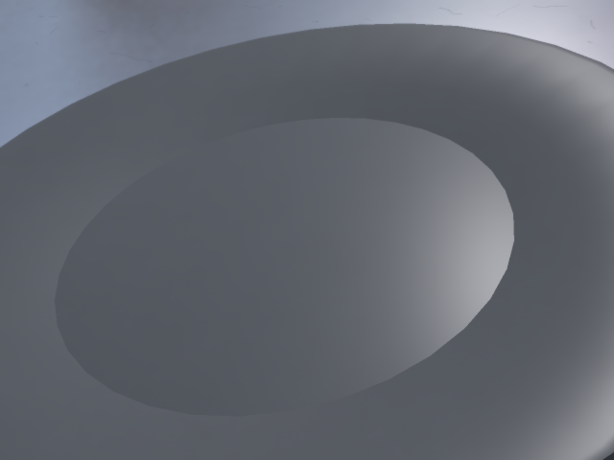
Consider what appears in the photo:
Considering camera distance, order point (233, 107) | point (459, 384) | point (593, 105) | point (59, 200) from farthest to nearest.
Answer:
point (233, 107)
point (59, 200)
point (593, 105)
point (459, 384)

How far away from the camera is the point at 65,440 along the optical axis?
191 millimetres

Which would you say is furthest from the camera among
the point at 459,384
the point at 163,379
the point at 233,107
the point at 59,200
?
the point at 233,107

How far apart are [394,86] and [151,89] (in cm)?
10.7

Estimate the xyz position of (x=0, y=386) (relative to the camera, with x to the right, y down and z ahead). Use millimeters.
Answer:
(-85, 43, 211)

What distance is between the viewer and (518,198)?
0.245 metres

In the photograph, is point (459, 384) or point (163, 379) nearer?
point (459, 384)

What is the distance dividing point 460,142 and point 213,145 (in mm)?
100

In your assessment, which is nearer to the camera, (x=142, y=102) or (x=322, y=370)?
(x=322, y=370)

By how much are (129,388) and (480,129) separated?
0.505 ft

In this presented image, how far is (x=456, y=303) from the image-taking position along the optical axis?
213mm

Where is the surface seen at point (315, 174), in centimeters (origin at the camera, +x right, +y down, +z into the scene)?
(0.3, -2.0, 28.0)

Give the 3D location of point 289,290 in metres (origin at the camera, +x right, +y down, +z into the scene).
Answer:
(-0.005, 0.018, 0.231)

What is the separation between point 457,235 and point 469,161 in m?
0.042

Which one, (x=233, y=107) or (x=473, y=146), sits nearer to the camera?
(x=473, y=146)

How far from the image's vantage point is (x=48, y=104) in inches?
15.13

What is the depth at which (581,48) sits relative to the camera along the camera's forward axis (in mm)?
329

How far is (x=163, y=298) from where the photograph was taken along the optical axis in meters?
0.239

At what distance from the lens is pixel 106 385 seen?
0.698ft

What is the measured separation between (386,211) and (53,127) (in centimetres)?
15.2

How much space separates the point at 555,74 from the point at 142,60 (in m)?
0.223

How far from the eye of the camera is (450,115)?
0.951 feet

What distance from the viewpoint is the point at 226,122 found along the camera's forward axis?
320 mm
